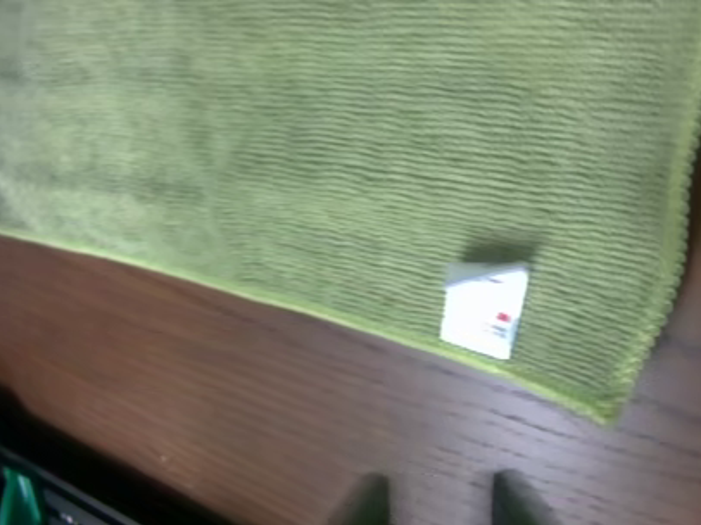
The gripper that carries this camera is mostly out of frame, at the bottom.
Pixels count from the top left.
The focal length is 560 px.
Input: How far away from the fingertips is the cloth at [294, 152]?
[a] 65mm
[b] 121mm
Output: b
